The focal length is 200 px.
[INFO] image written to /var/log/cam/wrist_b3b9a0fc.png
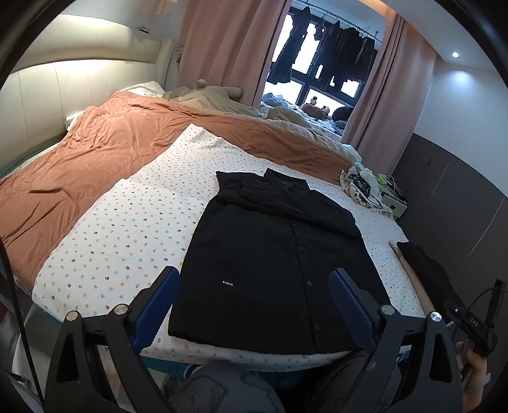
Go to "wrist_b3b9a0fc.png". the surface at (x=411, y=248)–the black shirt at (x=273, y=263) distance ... 59.7 centimetres
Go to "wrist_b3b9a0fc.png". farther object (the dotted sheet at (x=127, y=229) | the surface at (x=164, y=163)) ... the surface at (x=164, y=163)
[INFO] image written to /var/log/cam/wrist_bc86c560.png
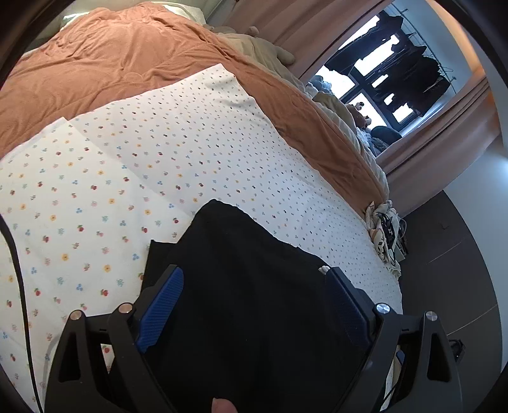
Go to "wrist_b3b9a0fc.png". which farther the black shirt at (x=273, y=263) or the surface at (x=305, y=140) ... the surface at (x=305, y=140)
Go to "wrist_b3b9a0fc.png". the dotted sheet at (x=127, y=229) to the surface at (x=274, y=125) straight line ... 92.5 centimetres
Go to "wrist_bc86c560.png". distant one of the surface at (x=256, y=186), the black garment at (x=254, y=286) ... the surface at (x=256, y=186)
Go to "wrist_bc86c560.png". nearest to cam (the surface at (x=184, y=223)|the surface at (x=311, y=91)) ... the surface at (x=184, y=223)
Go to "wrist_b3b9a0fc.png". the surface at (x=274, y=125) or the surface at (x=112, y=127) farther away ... the surface at (x=274, y=125)
